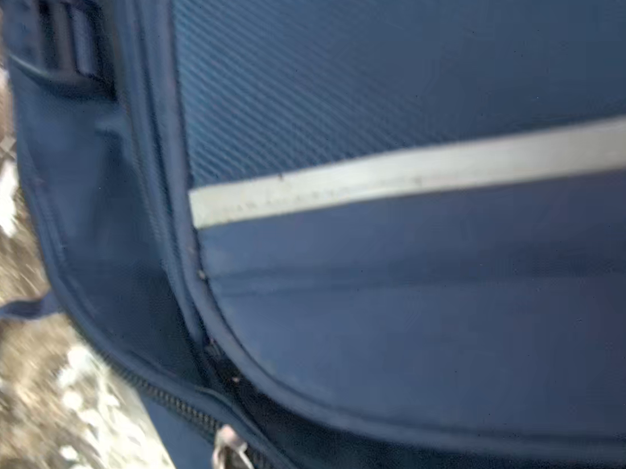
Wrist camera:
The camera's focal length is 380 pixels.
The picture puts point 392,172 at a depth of 8.1 cm.
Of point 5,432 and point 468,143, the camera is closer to point 468,143.
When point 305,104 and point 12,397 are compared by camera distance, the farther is point 12,397.
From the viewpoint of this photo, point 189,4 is 8.8 cm away.
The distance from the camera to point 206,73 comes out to 8.7 cm.
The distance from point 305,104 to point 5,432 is 19.2 cm.
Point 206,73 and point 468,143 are 5.6 cm apart.
